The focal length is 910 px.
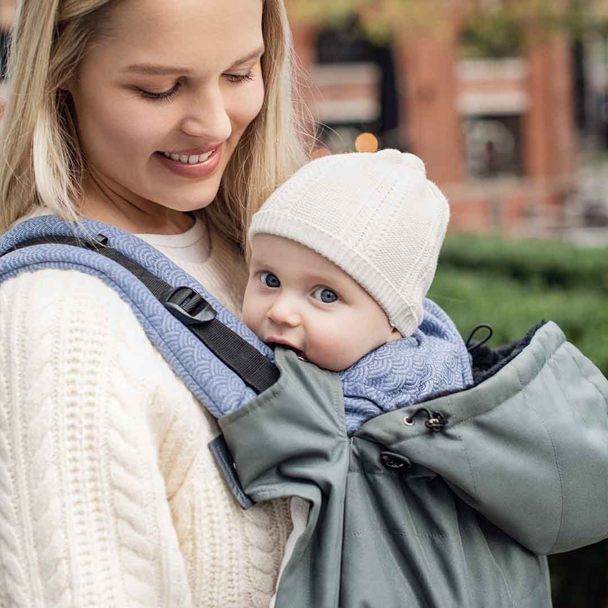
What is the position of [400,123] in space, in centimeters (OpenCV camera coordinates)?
(265, -495, 2488)

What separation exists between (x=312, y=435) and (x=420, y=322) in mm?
453

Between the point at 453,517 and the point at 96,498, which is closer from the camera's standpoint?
the point at 96,498

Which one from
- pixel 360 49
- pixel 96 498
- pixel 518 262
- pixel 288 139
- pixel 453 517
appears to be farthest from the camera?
pixel 360 49

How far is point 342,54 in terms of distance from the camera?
25.0 metres

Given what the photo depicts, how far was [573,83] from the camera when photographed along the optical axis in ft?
100

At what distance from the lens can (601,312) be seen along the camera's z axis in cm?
491

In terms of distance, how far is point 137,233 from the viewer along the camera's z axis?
1913 mm

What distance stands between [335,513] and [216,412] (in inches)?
10.5

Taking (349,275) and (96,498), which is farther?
(349,275)

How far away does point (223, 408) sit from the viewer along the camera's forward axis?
1548mm

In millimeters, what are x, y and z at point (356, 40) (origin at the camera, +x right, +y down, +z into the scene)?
(1411, -7145, 24562)

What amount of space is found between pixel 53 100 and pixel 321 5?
1426 centimetres

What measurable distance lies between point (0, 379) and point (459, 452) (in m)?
0.80

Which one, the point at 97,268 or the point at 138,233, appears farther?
the point at 138,233

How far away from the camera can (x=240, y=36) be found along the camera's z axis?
1.69 m

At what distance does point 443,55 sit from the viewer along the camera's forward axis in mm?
23547

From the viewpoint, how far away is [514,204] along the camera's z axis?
72.9 ft

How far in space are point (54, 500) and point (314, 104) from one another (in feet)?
6.02

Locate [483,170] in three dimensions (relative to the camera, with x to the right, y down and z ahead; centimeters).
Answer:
(536, -399, 2703)

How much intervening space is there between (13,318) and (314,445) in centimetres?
55

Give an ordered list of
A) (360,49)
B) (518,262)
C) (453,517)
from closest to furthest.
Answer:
(453,517) < (518,262) < (360,49)

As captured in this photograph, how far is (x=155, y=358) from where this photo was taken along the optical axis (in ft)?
5.13
